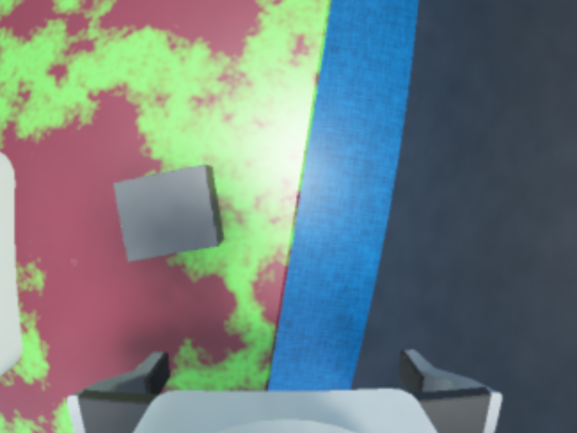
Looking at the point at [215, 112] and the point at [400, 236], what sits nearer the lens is the point at [215, 112].
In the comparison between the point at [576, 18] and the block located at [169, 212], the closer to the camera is the block located at [169, 212].
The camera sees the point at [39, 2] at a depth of 212 mm.
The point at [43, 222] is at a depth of 224 mm.
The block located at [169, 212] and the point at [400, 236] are 738 mm apart.
